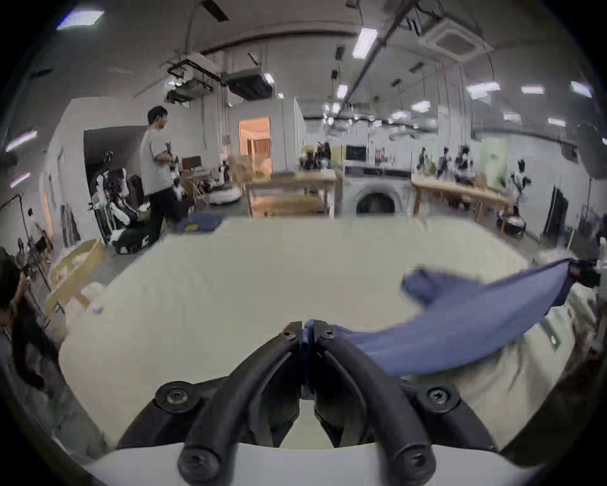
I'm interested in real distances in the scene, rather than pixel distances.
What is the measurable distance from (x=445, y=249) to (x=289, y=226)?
0.72 m

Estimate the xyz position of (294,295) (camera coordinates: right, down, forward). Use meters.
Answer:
(-0.024, 0.130, 0.439)

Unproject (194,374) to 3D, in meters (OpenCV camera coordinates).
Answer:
(-0.202, 0.241, 0.234)

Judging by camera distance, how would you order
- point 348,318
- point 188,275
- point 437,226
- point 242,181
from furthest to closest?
point 242,181
point 437,226
point 188,275
point 348,318

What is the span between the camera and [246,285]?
472 millimetres

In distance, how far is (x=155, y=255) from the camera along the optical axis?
613 mm

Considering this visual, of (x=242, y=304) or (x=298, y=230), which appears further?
(x=298, y=230)

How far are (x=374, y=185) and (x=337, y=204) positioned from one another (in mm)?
345

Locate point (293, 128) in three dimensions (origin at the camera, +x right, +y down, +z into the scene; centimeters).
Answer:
(-35.3, -378.2, 513.7)

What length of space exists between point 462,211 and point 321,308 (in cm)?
450.7

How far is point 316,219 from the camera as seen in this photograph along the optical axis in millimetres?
959

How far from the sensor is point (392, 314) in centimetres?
36.4

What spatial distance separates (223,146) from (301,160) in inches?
156.40

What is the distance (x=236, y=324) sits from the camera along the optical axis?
1.157 ft

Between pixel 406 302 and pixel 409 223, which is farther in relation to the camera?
pixel 409 223

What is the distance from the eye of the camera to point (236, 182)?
1375 millimetres

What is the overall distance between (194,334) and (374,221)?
2.987 ft

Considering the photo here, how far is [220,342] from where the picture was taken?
1.005ft

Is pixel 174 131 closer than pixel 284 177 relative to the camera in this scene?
No

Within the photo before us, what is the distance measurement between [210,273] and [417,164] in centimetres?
719.7

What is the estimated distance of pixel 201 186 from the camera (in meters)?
3.59

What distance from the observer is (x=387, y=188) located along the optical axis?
128.1 cm

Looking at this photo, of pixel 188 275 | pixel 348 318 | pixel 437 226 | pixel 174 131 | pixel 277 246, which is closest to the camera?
pixel 348 318
